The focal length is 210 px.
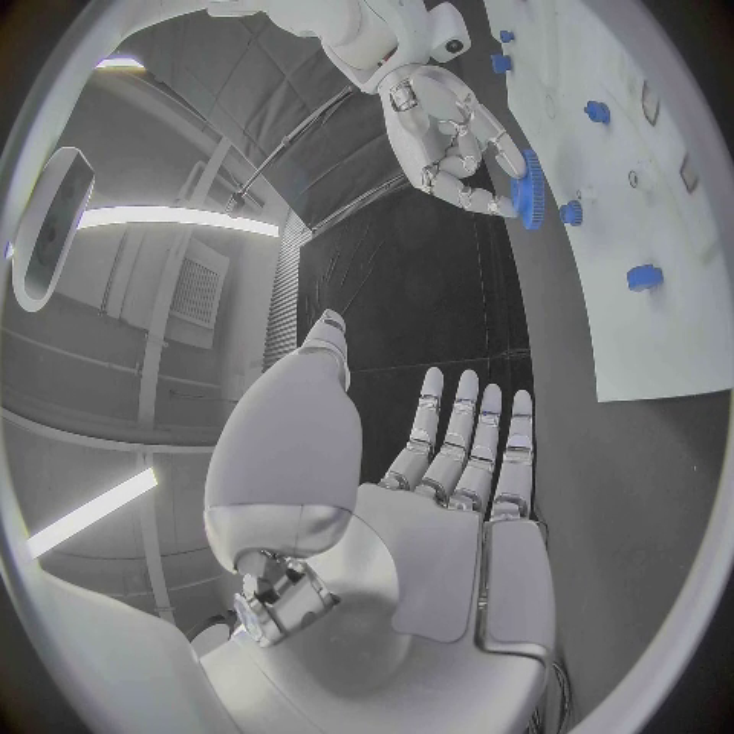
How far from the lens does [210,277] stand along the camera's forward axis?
162.9cm

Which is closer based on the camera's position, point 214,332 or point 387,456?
point 387,456

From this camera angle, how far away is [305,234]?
4.508ft

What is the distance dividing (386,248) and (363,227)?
8.28 inches

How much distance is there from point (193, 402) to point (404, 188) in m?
2.25

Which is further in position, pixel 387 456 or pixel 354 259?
pixel 354 259

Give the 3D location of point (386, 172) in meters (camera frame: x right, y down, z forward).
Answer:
(0.097, -0.906, 0.994)

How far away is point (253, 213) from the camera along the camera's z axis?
6.362 ft

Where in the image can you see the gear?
(528,187)

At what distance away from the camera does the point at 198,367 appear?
1641 mm

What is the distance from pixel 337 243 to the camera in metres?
1.15

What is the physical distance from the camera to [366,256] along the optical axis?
1.01 metres

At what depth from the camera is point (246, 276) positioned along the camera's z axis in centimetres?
193.4

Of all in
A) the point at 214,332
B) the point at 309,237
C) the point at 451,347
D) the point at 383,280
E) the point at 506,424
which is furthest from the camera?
the point at 214,332

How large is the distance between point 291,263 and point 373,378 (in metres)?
1.04

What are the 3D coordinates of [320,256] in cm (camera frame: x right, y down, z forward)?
(-30.9, -57.4, 122.6)

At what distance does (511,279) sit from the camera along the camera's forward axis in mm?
626

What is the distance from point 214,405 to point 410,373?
2009 mm
